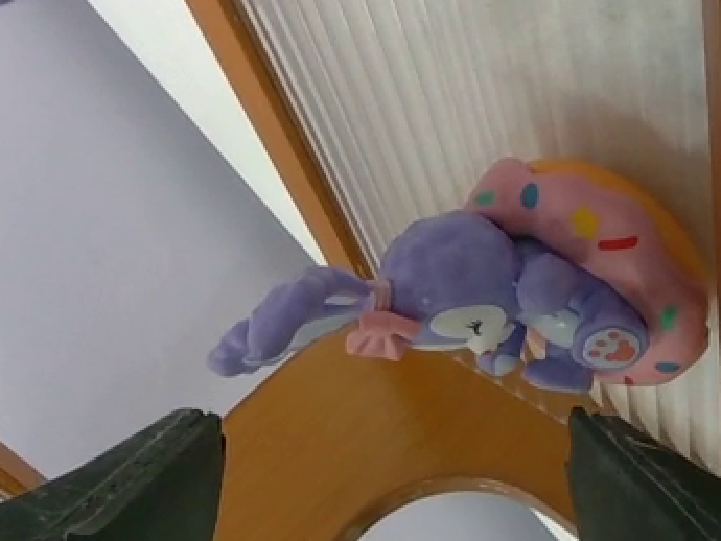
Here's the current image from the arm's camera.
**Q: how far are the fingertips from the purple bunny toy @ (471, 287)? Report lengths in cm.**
3.0

